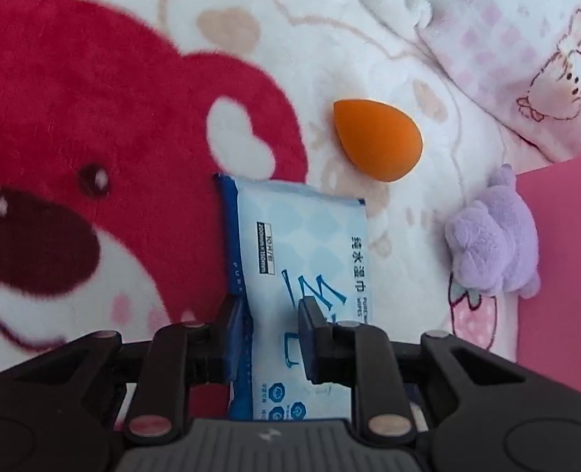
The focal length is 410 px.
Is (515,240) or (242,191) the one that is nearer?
(242,191)

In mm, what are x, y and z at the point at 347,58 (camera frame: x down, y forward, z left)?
(-105, 227, -35)

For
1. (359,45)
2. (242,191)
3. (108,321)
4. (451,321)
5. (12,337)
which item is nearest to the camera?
(12,337)

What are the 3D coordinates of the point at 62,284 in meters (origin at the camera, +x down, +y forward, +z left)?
(0.019, 0.133, 0.083)

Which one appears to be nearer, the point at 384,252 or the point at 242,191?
the point at 242,191

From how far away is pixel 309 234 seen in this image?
174 mm

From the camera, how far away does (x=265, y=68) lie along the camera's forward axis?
194 mm

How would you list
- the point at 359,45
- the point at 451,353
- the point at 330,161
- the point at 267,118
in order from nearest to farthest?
the point at 451,353 < the point at 267,118 < the point at 330,161 < the point at 359,45

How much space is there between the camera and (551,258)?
0.290 m

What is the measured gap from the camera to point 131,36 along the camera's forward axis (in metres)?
0.155

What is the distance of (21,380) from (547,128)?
0.444 meters

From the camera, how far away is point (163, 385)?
0.245ft

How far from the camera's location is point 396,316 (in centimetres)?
22.8

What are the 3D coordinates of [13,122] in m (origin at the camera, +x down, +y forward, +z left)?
(-0.042, 0.125, 0.105)

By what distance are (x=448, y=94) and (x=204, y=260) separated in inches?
8.87

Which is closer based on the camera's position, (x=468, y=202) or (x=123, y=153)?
(x=123, y=153)

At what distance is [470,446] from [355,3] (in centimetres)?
26.1

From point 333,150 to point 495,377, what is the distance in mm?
158

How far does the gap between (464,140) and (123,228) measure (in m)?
0.249

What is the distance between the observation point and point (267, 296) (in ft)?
0.519

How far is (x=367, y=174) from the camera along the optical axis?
21.8 cm

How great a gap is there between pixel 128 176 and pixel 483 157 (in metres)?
0.267

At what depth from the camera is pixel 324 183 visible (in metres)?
0.210
